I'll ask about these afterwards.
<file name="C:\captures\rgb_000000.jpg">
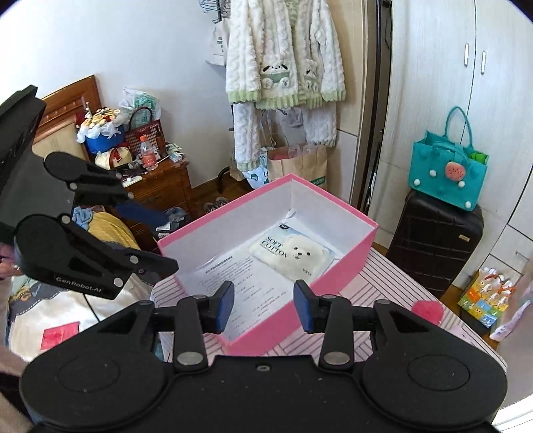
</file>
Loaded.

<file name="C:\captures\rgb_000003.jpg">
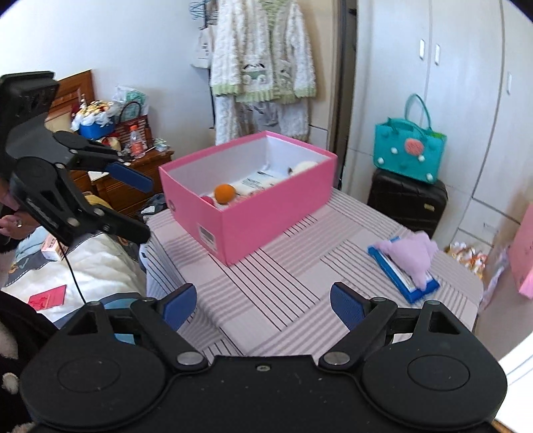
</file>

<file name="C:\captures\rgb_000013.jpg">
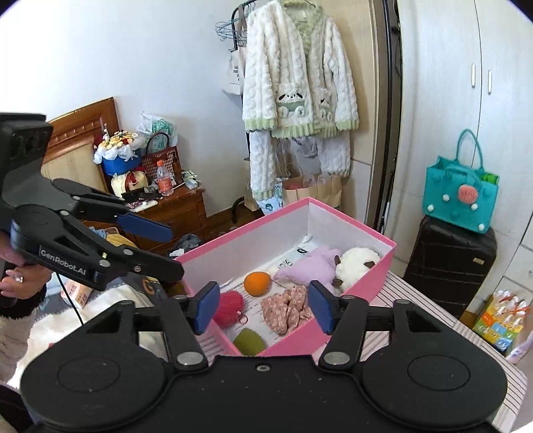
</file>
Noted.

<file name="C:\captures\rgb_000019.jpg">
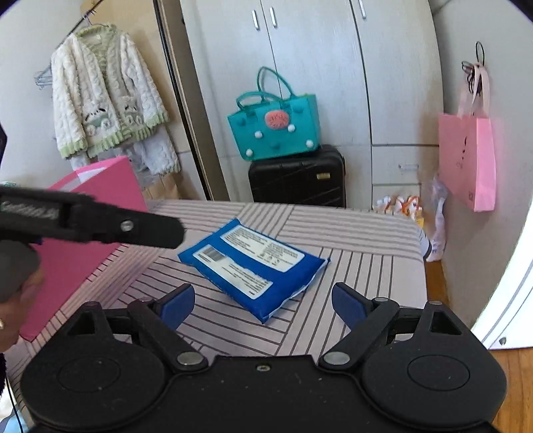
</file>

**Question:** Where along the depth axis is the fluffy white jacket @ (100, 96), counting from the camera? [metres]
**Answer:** 0.786

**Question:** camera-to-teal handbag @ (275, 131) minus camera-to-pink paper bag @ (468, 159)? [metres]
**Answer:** 0.327

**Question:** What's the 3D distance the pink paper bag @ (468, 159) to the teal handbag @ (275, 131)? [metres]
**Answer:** 0.649

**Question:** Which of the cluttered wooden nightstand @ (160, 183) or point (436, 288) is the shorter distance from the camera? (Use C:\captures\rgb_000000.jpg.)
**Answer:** point (436, 288)

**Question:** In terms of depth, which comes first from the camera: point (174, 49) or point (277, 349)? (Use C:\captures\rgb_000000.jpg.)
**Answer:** point (277, 349)

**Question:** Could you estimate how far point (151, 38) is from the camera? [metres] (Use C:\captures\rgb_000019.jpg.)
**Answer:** 0.902

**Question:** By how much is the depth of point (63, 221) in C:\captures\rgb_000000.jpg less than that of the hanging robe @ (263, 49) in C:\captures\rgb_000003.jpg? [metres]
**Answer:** 0.781

